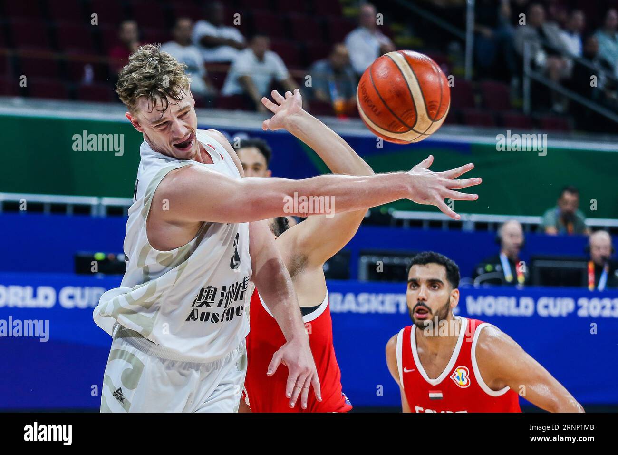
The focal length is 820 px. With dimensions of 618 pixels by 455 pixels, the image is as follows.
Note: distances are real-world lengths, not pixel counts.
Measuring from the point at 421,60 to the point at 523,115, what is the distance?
6441 mm

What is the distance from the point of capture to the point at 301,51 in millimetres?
10320

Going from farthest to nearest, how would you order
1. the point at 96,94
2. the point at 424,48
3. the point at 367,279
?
the point at 424,48
the point at 96,94
the point at 367,279

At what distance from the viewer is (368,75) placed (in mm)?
4152

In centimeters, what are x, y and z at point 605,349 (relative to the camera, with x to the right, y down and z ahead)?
(246, 101, 683)

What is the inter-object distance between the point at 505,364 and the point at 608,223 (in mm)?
5710

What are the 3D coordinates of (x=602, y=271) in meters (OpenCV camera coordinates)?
(2.66, 0.39, 7.46)

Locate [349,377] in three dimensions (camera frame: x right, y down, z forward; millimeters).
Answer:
(314, 1171, 6434)

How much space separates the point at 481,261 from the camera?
7777mm

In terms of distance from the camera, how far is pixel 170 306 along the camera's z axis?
9.71ft

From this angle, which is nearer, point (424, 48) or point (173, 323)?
point (173, 323)

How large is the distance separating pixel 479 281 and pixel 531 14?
5.50 meters

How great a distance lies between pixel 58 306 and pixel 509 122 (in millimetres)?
6175

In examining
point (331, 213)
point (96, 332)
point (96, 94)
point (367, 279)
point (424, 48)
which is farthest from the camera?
point (424, 48)

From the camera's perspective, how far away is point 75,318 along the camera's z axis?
238 inches

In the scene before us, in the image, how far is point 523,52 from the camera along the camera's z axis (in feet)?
34.8

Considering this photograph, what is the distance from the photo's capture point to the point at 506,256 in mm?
7398

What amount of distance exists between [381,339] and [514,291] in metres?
1.15

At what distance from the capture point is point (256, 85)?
343 inches

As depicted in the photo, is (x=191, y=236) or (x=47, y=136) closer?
(x=191, y=236)

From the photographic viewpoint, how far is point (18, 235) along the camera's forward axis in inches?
277

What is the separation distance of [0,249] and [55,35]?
332 cm
